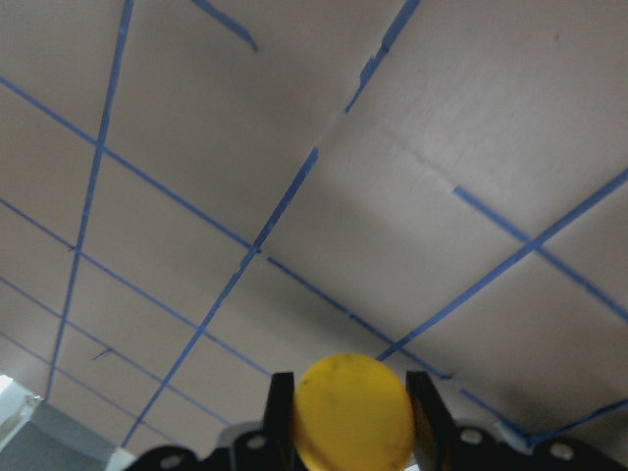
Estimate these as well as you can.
[INFO] camera depth of the point at 354,450: 13 cm
[INFO] camera depth of the point at 241,428: 12 cm
[INFO] the point at 270,430 distance from lens: 12 cm
[INFO] the point at 570,440 distance from viewpoint: 11 cm
